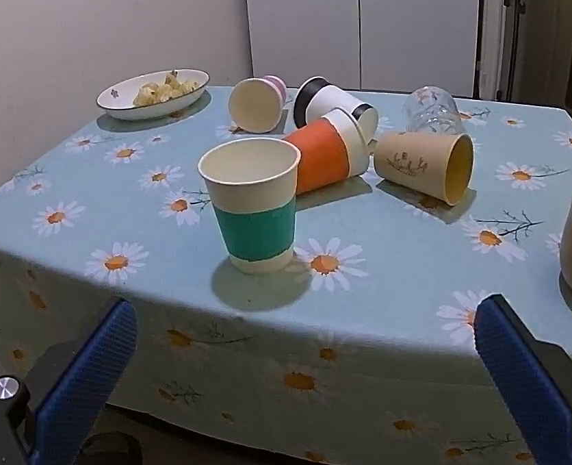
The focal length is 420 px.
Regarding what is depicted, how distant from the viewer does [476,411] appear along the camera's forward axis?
0.953 ft

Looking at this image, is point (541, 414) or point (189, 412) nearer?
point (541, 414)

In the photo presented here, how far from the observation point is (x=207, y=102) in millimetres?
687

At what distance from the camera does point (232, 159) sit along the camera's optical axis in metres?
0.330

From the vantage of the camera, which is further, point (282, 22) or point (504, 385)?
point (282, 22)

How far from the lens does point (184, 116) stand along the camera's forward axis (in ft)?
2.108

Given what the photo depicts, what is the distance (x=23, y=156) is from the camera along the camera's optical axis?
80.2cm

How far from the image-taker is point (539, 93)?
109.3cm

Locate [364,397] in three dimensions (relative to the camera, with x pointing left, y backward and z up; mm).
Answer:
(-61, -317, -134)

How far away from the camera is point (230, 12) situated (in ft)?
5.301

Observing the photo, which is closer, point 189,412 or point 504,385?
point 504,385

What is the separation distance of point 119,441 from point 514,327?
0.715 meters

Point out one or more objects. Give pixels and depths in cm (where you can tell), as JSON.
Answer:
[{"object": "teal-banded paper cup", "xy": [255, 205], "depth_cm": 29.2}, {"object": "clear glass", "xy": [433, 109]}, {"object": "daisy tablecloth", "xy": [377, 252], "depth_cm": 35.0}]

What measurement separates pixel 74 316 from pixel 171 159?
0.237 meters

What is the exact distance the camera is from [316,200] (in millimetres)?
423

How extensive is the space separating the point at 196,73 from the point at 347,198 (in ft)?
1.497

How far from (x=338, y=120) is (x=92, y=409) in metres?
0.370

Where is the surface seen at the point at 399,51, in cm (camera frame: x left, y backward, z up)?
(-47.9, -161.5, 75.8)
